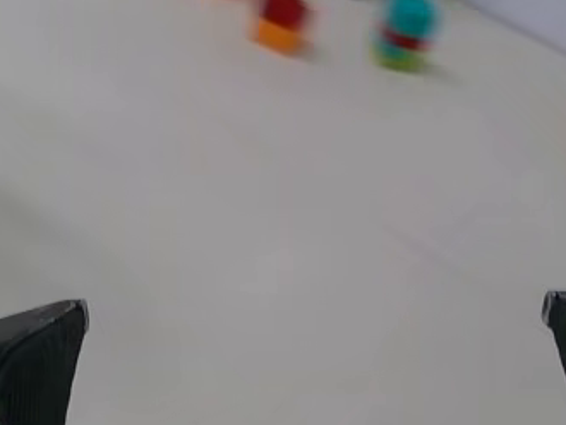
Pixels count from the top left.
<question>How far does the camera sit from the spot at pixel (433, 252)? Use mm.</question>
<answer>approx. 375 mm</answer>
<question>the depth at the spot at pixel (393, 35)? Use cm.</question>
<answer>approx. 53 cm</answer>
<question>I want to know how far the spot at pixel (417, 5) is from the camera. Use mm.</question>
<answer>approx. 528 mm</answer>
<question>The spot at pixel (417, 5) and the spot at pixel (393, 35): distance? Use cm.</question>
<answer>approx. 3 cm</answer>
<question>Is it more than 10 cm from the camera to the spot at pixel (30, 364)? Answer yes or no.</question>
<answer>no</answer>
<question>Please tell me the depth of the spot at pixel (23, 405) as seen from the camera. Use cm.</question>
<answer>approx. 7 cm</answer>
